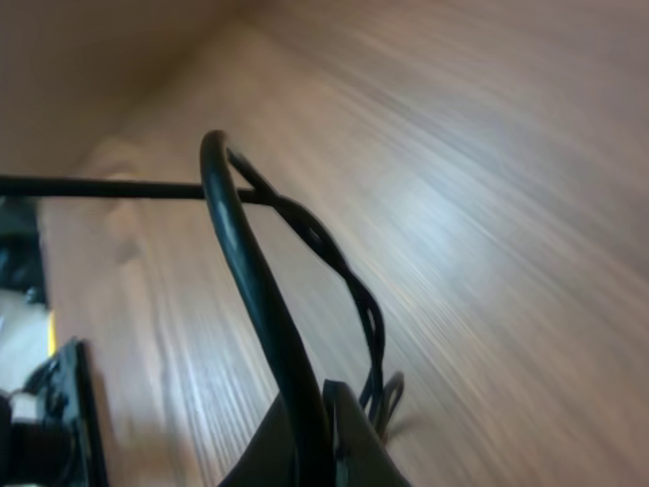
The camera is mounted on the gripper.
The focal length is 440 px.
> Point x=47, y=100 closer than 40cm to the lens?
No.
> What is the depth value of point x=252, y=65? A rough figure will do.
66cm.
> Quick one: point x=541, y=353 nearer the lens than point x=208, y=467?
Yes.
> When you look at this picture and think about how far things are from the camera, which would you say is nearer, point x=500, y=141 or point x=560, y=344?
Point x=560, y=344.
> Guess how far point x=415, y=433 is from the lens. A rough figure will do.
33cm.
